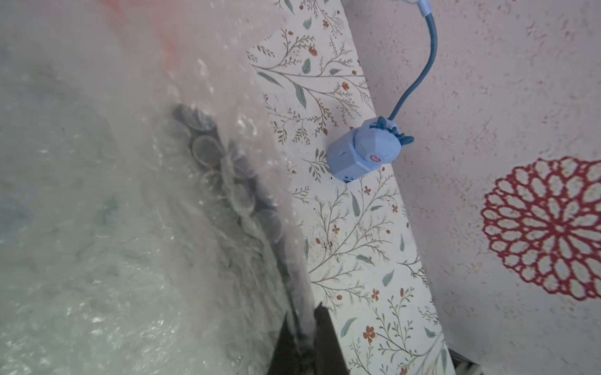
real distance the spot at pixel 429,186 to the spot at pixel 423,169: 3.0 centimeters
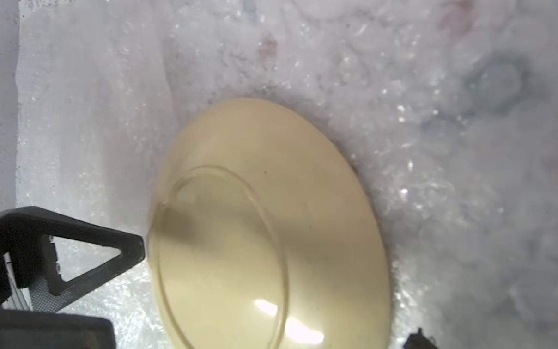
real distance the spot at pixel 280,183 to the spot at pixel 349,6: 7.0 centimeters
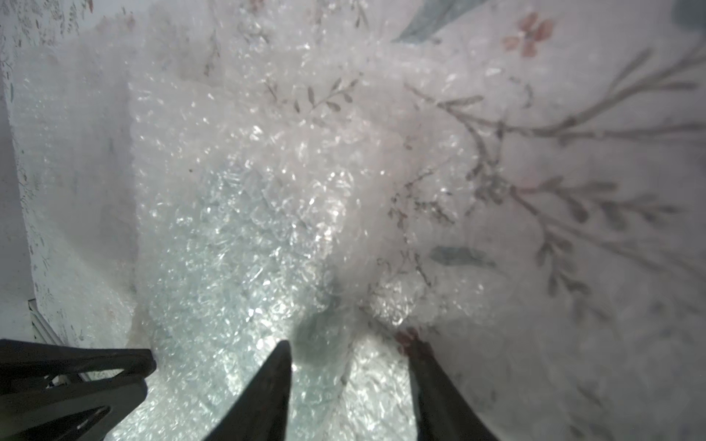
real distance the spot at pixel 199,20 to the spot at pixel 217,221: 10.8 centimeters
